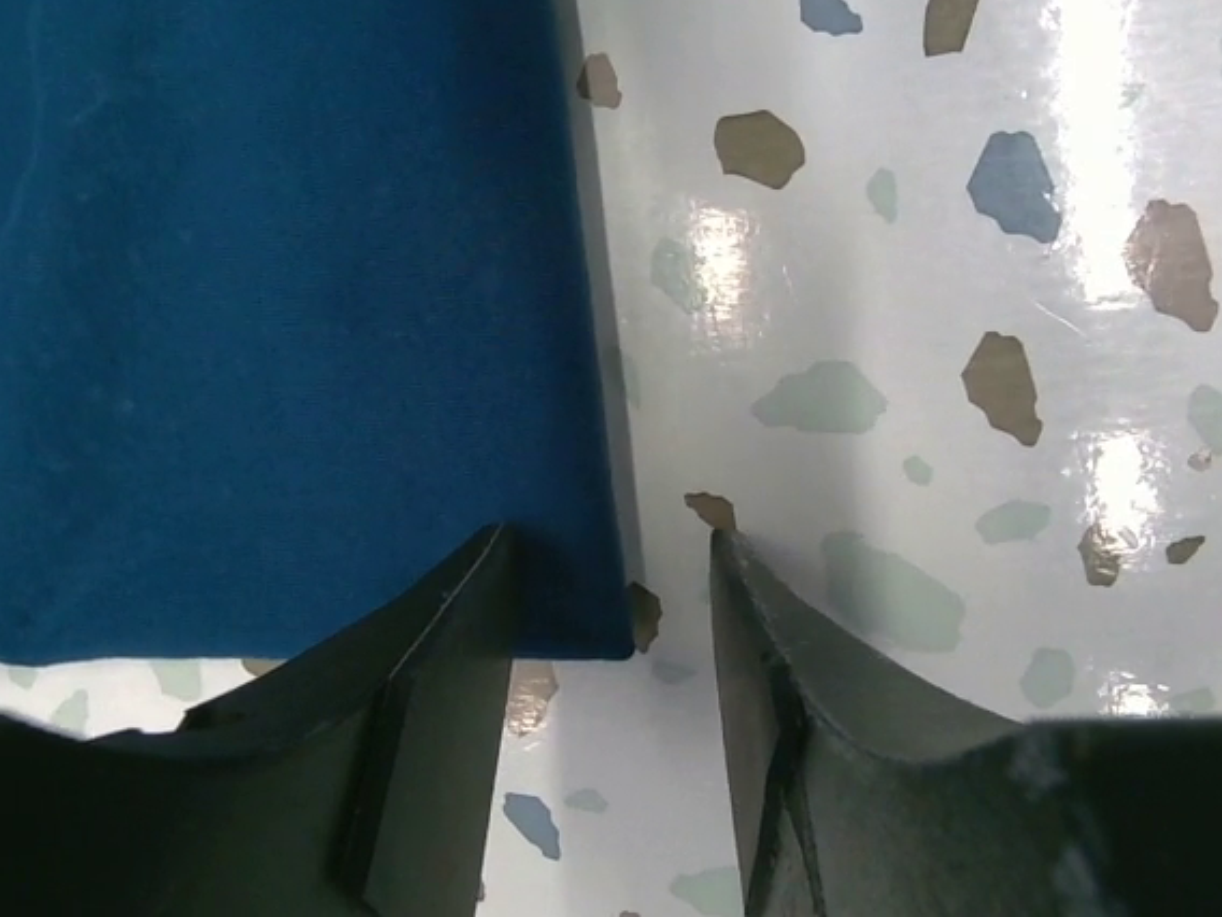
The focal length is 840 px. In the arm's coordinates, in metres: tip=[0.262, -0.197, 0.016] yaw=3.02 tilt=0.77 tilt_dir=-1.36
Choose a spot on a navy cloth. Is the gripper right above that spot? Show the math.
Navy cloth: pixel (274, 319)
Spot straight below the gripper: (625, 535)
Offset right in the picture ≈ -0.066 m
Offset up in the picture ≈ 0.039 m
Picture right, in the arm's axes = (cos(yaw), sin(yaw)) = (cos(3.02), sin(3.02)) = (-0.993, 0.121)
Picture up, in the arm's axes = (-sin(yaw), cos(yaw)) = (-0.121, -0.993)
Move = offset right × picture right + offset up × picture up = -0.066 × (-0.993, 0.121) + 0.039 × (-0.121, -0.993) = (0.061, -0.047) m
New position = tip + move = (0.262, -0.197) + (0.061, -0.047) = (0.323, -0.244) m
Distance to move = √(0.061² + (-0.047)²) = 0.077 m
Lined up (within 0.02 m)? 0.077 ≥ 0.02, so no
